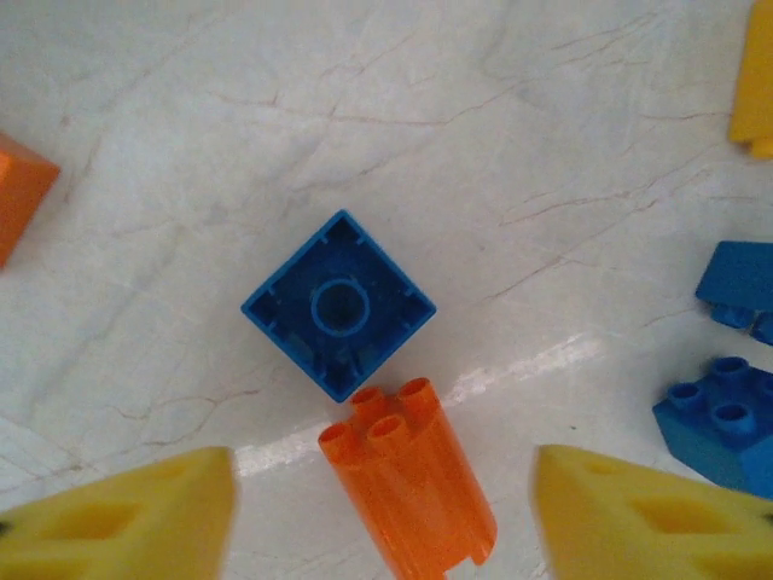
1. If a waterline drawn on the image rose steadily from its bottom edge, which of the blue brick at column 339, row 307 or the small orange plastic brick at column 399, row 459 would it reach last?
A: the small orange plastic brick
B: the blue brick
B
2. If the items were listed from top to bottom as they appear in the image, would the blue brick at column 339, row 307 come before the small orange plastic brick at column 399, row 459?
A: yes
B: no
A
